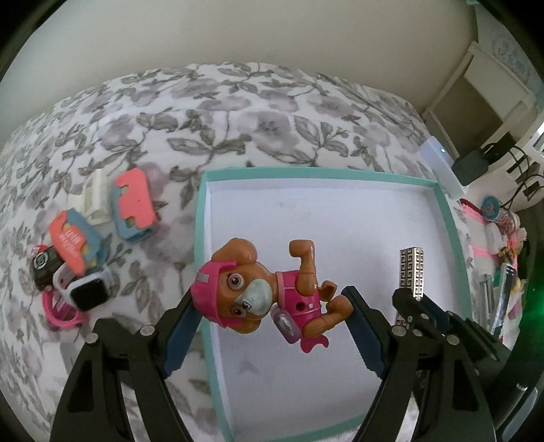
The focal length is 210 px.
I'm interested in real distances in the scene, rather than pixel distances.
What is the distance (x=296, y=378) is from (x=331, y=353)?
3.7 cm

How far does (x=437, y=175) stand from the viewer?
26.2cm

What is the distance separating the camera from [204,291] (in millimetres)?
87

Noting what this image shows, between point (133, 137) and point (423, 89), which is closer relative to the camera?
point (133, 137)

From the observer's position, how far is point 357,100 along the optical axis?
0.29 m

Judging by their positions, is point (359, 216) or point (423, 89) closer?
point (359, 216)

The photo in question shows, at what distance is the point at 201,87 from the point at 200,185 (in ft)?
0.69

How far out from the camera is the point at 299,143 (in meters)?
0.23

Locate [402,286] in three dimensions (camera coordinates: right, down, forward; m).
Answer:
(0.117, 0.047, 0.156)

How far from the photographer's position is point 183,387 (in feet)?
0.42

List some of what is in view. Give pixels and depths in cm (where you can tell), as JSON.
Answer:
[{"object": "pink ring", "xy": [61, 313]}, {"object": "white tray", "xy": [340, 218], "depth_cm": 19.8}, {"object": "bedspread", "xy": [221, 112], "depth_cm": 22.7}, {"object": "patterned metal lighter", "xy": [412, 272], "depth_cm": 14.7}, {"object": "smartwatch", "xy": [87, 292]}]

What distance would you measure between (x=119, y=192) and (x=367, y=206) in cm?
25.4

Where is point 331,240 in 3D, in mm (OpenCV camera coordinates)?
(56, 7, 188)

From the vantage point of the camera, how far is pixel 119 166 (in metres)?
0.19

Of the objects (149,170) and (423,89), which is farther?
(423,89)

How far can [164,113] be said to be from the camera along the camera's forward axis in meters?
0.22

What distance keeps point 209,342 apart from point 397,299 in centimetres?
15.4

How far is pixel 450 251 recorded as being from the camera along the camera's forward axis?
0.19 m
